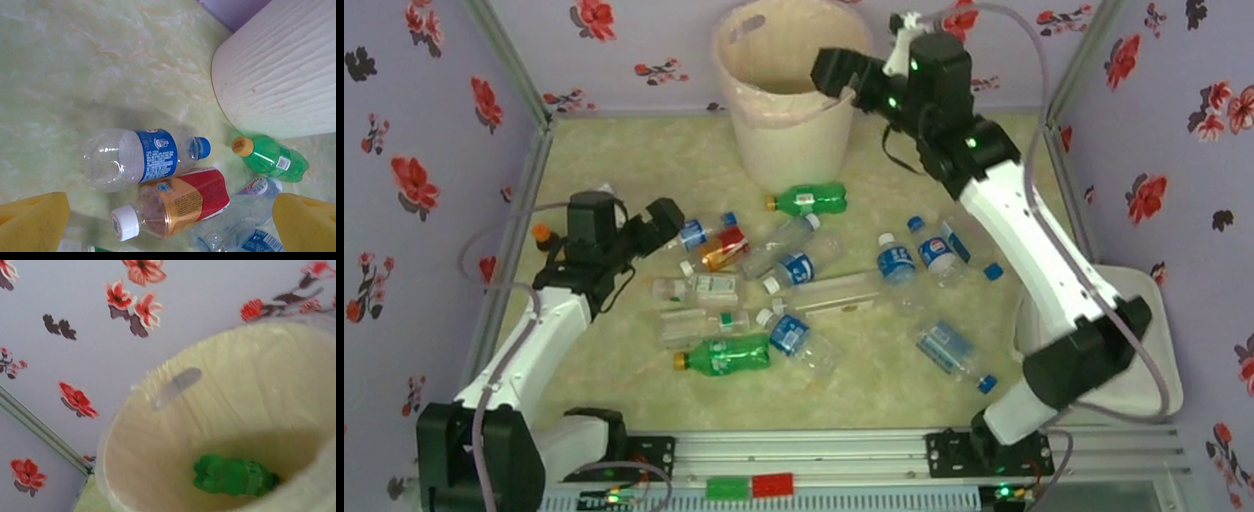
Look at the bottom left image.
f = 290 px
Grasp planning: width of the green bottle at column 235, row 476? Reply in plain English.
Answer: My estimate is 5.7 centimetres.
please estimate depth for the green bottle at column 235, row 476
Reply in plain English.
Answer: About 42.5 centimetres.
